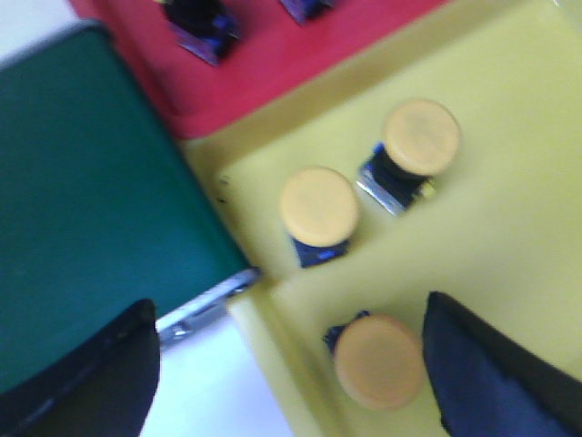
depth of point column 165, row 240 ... 8.3in
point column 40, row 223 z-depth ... 8.3in
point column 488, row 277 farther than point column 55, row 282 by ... 2.7in
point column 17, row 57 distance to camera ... 9.1in
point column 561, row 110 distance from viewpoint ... 12.0in
